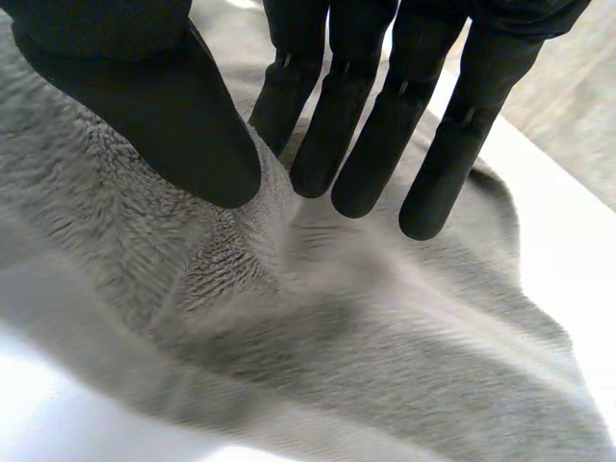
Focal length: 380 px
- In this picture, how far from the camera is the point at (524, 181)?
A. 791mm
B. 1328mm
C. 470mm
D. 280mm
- C
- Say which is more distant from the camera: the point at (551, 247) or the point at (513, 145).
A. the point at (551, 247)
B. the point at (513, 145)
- B
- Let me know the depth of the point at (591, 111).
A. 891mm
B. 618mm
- B
